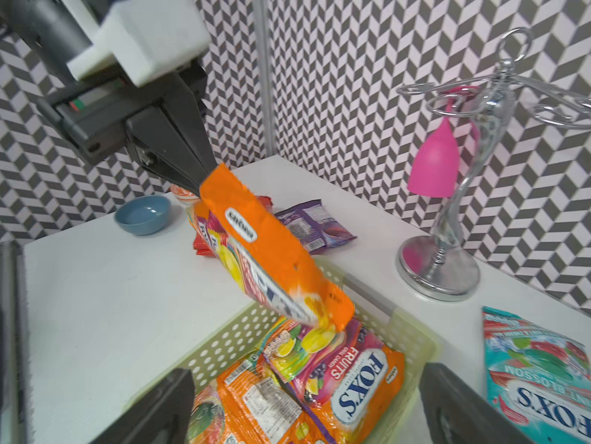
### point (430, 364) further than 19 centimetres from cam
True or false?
false

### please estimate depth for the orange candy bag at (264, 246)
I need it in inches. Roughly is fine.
6 inches

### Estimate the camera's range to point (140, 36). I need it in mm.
99 millimetres

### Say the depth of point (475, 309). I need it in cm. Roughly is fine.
42 centimetres

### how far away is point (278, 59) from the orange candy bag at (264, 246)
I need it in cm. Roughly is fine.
74 centimetres

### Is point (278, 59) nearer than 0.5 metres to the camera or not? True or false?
false

